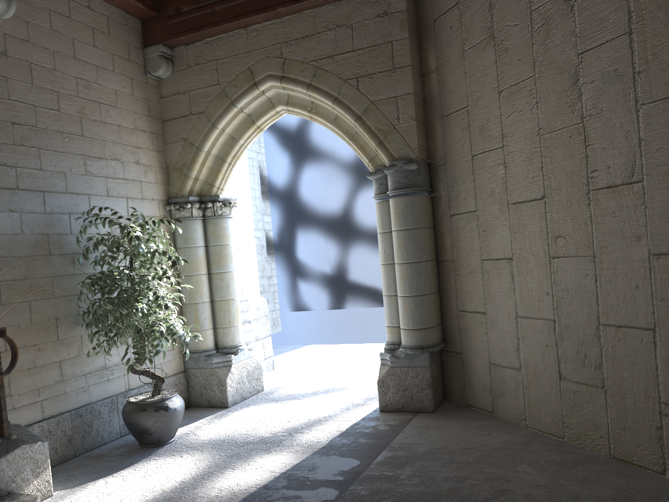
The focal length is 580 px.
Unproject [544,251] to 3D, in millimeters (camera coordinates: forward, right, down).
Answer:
(3233, 1174, -149)

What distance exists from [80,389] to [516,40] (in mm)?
3462

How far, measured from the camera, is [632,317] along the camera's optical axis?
274 cm

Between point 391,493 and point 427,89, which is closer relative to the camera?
point 391,493

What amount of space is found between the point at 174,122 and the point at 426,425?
3.09 meters

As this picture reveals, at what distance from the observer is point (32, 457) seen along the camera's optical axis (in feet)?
9.86

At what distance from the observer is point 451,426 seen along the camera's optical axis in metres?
3.69

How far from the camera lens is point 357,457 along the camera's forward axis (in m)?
3.28

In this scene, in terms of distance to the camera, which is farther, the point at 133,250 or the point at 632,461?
the point at 133,250

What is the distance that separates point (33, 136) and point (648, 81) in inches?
136

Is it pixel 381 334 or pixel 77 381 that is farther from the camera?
pixel 381 334

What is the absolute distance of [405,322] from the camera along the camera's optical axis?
13.3 ft

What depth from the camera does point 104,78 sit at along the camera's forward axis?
421 cm

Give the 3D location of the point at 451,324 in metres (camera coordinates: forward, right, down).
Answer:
(4.17, 0.84, 0.34)

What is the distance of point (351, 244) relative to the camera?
6202 mm

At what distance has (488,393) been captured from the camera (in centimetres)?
384

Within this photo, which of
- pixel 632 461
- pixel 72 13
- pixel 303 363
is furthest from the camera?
pixel 303 363

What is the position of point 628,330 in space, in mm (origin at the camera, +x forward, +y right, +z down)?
(2769, 1405, 251)

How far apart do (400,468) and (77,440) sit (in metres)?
2.14

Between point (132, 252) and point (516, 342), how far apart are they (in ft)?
7.99

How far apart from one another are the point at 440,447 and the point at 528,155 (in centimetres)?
173

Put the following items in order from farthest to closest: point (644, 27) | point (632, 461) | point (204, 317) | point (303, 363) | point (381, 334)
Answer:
point (381, 334)
point (303, 363)
point (204, 317)
point (632, 461)
point (644, 27)

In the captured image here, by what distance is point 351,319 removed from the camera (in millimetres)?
10851
